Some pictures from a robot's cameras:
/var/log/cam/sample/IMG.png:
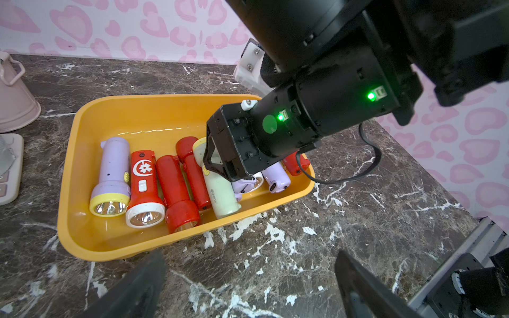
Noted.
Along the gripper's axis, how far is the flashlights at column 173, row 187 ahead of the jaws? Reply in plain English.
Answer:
6.3 in.
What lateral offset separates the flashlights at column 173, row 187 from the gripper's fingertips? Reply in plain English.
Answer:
Probably 4.5 in left.
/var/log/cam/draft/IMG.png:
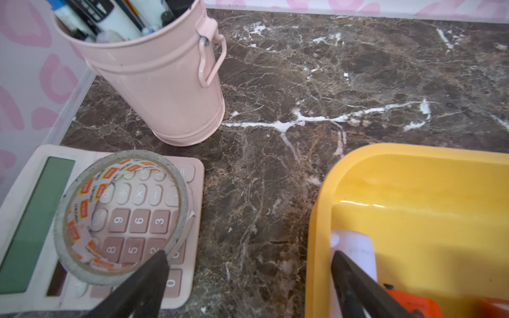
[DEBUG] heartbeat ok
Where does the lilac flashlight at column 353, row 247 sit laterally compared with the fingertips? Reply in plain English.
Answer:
Best guess: 3.0 in right.
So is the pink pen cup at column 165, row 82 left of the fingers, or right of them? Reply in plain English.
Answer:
I'm going with left.
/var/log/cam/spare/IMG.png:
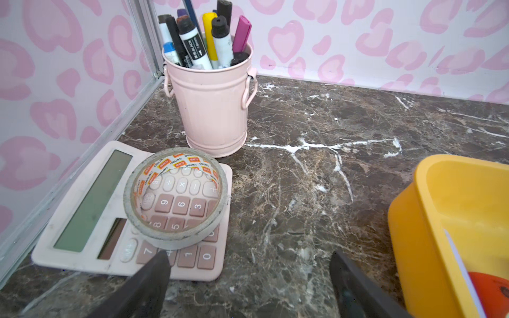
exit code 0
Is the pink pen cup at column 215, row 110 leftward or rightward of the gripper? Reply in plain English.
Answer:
Hmm, left.
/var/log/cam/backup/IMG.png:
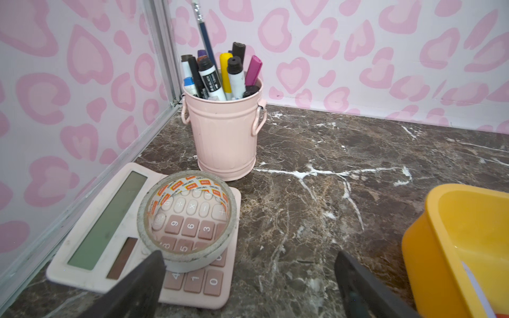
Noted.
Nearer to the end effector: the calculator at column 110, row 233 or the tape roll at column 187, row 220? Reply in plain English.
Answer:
It's the tape roll.
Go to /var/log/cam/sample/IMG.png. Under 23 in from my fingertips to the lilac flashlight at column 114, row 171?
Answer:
yep
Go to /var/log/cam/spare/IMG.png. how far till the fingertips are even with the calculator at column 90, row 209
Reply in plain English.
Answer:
Roughly 2.4 in ahead of the tips.
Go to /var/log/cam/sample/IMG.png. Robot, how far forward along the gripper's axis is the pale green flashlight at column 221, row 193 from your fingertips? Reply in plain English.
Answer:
Looks like 5.6 in.
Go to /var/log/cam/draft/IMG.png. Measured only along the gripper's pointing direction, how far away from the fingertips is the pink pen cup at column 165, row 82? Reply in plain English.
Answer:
Roughly 2.8 in.
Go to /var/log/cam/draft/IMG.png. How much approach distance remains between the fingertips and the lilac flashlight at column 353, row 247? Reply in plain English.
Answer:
Approximately 1.0 in.
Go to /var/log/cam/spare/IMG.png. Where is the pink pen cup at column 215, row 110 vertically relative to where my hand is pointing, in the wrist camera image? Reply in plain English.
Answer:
You need 1.7 in up.
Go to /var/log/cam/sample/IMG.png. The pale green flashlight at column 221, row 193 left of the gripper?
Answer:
yep
